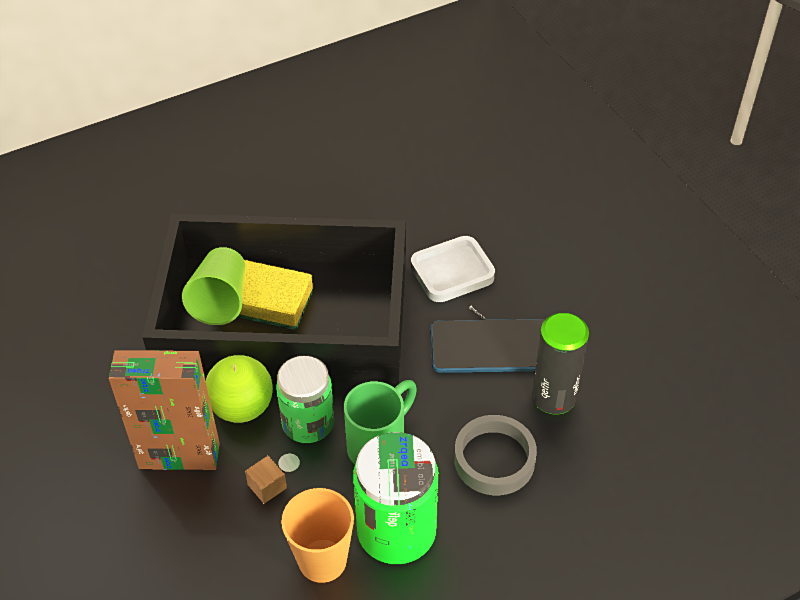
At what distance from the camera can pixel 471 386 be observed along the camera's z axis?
1422 mm

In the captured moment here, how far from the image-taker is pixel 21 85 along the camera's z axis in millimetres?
1620

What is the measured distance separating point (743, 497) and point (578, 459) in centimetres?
18.7

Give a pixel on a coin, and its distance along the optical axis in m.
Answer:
[289,463], 1.352 m

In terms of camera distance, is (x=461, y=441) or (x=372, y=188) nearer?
(x=461, y=441)

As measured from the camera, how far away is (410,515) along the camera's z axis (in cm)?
119.0

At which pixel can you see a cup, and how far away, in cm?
(318, 530), 127.5 cm

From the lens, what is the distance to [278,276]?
148.7 cm

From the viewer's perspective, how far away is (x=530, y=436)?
4.421 ft

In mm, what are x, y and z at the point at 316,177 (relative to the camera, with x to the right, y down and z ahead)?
(-117, -172, 1651)

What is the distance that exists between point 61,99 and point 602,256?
0.79 m

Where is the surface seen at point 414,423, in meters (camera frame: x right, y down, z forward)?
(0.017, 0.146, 1.388)

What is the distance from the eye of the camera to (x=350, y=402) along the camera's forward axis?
4.337ft

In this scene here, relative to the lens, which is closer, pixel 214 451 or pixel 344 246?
pixel 214 451

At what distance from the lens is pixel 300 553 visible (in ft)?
3.93

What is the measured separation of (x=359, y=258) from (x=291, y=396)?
293 millimetres

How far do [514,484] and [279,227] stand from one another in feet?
1.47

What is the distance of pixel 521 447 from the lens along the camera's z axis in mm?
1366

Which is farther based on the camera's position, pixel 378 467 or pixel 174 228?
pixel 174 228
